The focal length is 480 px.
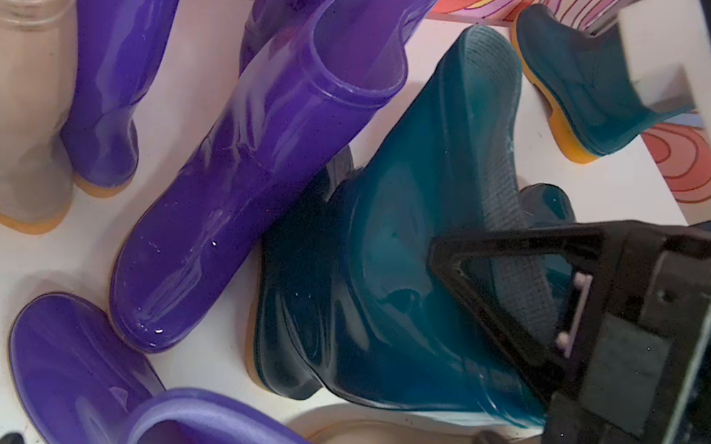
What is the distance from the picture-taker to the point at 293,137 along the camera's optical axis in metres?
0.276

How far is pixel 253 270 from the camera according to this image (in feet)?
1.443

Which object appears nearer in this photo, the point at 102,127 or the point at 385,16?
the point at 385,16

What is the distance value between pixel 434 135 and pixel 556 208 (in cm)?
40.2

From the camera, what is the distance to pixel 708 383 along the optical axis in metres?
0.167

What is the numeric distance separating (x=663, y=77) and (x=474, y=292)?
0.098 meters

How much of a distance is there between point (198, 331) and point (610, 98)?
57.3 centimetres

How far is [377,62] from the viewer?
0.240 metres

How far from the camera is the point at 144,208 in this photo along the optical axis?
41.0 centimetres

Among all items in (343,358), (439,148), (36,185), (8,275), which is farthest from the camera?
(8,275)

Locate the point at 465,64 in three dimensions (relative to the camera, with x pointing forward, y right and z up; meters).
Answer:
(0.240, 0.049, 0.071)

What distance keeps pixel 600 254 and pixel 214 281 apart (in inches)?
10.64

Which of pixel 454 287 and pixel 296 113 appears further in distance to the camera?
pixel 296 113

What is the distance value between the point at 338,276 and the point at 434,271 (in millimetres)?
57

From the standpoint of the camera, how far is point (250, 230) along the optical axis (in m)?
0.385

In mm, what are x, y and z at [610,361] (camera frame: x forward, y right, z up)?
(169, 74, -39)

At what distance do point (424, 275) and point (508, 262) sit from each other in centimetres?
3.7

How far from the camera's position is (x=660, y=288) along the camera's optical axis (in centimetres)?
16.2

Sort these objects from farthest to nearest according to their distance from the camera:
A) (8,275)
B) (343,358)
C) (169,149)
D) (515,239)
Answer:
(169,149) → (8,275) → (343,358) → (515,239)

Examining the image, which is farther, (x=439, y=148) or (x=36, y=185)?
(x=36, y=185)

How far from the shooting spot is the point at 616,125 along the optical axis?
0.676 m

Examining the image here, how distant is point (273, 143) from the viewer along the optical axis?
11.48 inches

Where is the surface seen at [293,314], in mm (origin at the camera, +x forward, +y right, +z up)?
(332, -45, -59)
